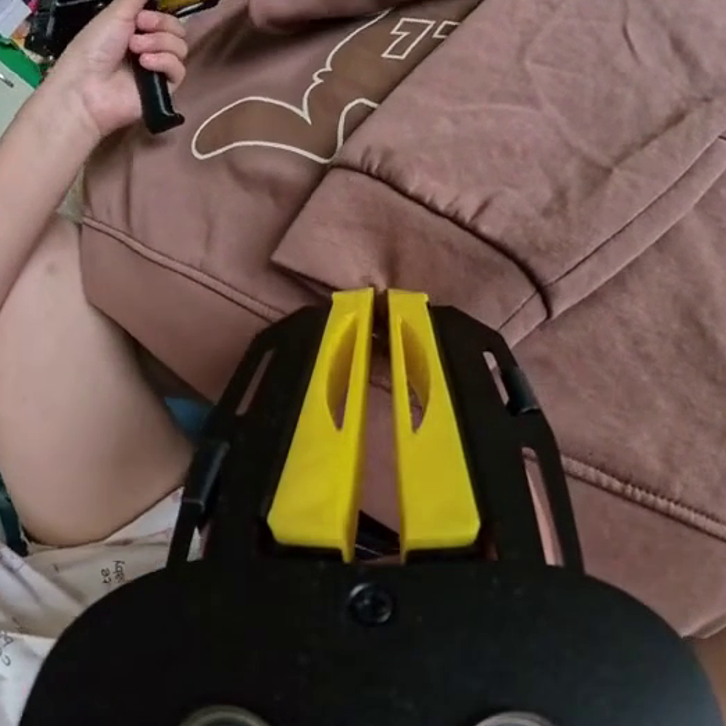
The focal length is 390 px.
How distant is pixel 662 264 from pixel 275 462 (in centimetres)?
18.1

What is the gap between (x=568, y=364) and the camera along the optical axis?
0.155m

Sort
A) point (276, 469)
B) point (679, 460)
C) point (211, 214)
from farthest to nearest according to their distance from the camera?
point (211, 214) > point (679, 460) > point (276, 469)

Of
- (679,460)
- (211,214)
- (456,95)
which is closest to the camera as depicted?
(679,460)

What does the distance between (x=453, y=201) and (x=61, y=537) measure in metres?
0.388

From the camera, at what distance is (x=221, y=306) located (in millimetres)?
218

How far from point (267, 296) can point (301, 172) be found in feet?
0.262

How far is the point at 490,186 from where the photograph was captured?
164 mm

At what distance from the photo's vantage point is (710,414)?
0.131 meters

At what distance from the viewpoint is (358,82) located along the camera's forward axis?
21.7 cm

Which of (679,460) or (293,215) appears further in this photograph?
(293,215)

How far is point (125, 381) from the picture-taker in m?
0.303

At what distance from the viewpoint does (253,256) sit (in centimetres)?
21.6

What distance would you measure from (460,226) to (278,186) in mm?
120

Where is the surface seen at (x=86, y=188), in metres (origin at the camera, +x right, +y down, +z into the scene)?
(-0.274, -0.160, 0.303)

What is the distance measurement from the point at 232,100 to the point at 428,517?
1.039 feet

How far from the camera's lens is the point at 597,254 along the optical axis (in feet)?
0.471

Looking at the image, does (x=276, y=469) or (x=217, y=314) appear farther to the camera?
(x=217, y=314)

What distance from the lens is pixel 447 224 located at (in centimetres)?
16.6

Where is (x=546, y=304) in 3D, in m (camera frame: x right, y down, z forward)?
(0.079, -0.023, 0.155)

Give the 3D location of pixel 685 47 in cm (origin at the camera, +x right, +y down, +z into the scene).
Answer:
(20.3, -18.8, 13.7)

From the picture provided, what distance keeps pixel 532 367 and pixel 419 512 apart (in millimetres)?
115
